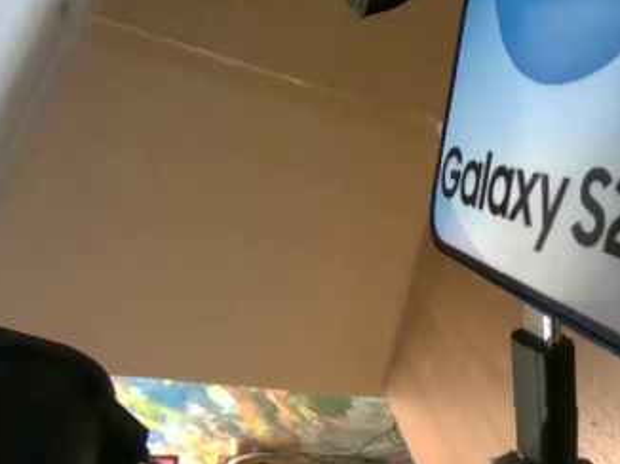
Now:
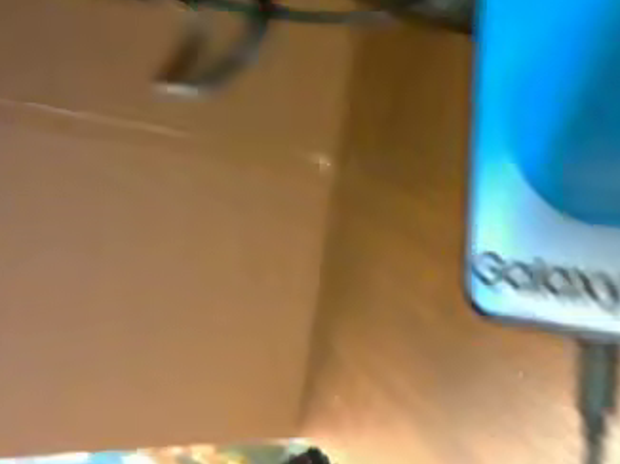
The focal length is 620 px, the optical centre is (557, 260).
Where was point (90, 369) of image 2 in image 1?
[204, 303]
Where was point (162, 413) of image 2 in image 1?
[262, 354]
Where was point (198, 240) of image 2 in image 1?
[316, 192]
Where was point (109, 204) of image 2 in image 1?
[241, 147]
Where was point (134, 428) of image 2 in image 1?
[235, 365]
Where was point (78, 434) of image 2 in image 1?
[187, 362]
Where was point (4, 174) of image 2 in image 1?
[155, 107]
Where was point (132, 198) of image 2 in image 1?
[262, 144]
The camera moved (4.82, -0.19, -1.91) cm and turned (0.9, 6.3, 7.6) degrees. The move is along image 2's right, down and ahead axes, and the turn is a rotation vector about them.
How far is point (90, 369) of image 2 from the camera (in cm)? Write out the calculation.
Same point in image 1: (204, 303)
Lens distortion: too large to triangulate
Estimated depth ≈ 71.6 cm
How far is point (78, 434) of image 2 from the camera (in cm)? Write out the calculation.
Same point in image 1: (187, 362)
Lens distortion: too large to triangulate
Estimated depth ≈ 72.5 cm
